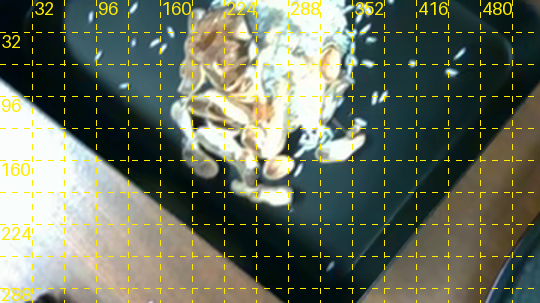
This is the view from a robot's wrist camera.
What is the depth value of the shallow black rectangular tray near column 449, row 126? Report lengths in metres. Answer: 0.277 metres.
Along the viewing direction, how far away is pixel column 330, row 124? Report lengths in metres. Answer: 0.293 metres.
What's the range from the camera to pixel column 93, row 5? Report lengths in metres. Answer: 0.328 metres.
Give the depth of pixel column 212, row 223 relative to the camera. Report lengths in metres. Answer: 0.292 metres.
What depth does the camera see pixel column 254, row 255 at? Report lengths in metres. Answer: 0.289 metres.
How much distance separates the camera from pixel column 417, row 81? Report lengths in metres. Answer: 0.281 metres.
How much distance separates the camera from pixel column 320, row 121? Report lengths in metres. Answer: 0.294 metres.
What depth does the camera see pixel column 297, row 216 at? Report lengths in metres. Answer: 0.302 metres.
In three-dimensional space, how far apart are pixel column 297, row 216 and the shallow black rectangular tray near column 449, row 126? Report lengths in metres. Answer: 0.099 metres.
